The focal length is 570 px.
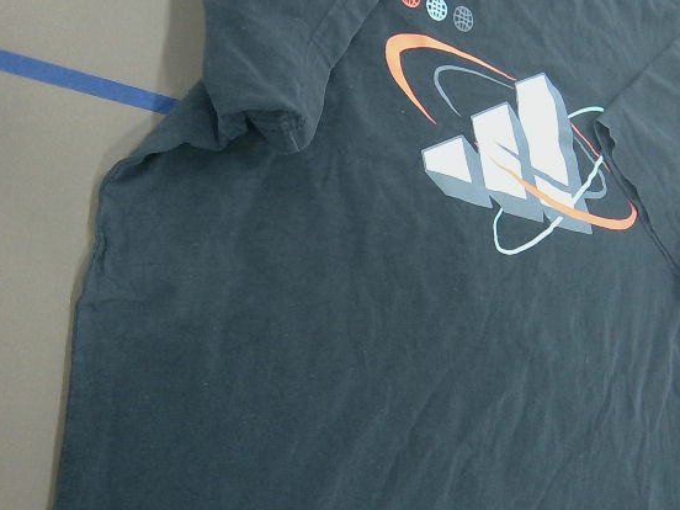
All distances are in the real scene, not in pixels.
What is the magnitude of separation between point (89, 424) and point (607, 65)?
0.46 metres

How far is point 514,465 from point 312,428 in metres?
0.16

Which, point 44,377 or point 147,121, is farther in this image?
point 147,121

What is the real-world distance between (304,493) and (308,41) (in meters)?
0.26

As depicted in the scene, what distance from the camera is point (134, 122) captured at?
0.959 feet

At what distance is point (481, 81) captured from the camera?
40.8 centimetres

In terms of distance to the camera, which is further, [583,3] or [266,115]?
[583,3]

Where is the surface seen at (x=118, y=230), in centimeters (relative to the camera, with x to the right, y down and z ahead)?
(-11.0, -1.2, 28.4)

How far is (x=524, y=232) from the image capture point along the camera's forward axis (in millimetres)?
420

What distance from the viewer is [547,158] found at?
436mm

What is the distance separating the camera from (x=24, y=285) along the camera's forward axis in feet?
0.87

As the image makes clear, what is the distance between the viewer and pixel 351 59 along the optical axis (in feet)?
1.17

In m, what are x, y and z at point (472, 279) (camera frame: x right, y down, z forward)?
(0.090, 0.016, 0.393)

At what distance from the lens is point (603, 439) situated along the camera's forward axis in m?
0.44

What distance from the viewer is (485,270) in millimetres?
400

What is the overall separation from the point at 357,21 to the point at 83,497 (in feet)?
1.00

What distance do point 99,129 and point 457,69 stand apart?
24.0 centimetres

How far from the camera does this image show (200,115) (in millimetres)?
299

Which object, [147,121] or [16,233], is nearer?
[16,233]

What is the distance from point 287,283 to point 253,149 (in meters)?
0.08

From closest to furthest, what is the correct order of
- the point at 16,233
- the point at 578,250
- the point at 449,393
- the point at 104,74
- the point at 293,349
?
1. the point at 16,233
2. the point at 104,74
3. the point at 293,349
4. the point at 449,393
5. the point at 578,250

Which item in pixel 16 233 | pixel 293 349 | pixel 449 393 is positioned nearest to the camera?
pixel 16 233

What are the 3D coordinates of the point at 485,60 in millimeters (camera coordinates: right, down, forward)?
(104, -138, 410)
